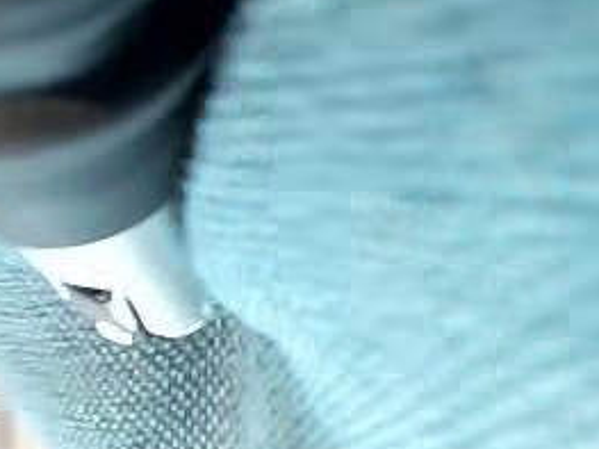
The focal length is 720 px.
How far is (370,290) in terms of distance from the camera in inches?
2.45

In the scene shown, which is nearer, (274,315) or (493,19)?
(493,19)

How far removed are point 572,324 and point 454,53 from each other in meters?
0.020

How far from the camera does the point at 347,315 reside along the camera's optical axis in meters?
0.065

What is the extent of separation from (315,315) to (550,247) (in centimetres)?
2.4

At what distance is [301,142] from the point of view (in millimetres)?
63

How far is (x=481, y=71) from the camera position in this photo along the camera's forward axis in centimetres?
5.0

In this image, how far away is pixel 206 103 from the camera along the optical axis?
69 millimetres

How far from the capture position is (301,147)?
0.063 m

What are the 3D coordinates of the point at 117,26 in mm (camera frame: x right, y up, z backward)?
(-15, 17, -58)

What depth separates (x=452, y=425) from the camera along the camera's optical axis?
0.060m

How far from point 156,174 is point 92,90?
13 millimetres

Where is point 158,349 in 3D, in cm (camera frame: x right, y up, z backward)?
(-1.9, -1.7, -9.7)

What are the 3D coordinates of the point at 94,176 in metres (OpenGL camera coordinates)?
(-0.020, 0.005, -0.068)

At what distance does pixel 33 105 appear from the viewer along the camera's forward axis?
2.41 inches

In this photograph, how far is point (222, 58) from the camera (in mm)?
65

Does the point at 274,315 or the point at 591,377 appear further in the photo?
the point at 274,315
